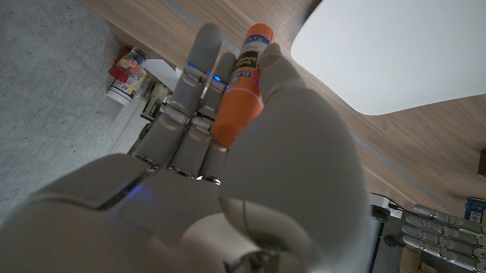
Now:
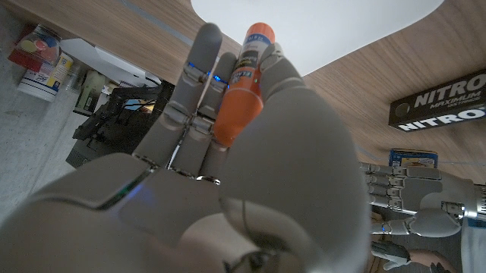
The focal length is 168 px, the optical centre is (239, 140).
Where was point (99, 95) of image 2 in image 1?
[161, 104]
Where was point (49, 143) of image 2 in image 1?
[115, 139]
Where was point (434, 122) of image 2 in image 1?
out of view
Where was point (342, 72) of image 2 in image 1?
[426, 114]
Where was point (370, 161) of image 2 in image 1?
[434, 206]
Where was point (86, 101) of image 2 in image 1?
[151, 108]
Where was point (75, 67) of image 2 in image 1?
[147, 80]
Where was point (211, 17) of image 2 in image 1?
[303, 59]
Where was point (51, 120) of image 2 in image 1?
[120, 120]
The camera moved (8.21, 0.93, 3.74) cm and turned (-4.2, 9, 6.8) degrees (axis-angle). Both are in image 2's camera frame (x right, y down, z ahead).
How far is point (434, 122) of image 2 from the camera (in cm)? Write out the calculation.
Match in image 1: out of view, so can't triangulate
Depth by eye ≈ 25.6 cm
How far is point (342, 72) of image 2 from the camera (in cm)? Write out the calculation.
Match in image 1: (426, 114)
Lens distortion: small, but non-square pixels can throw off triangulation
Depth by eye ≈ 28.0 cm
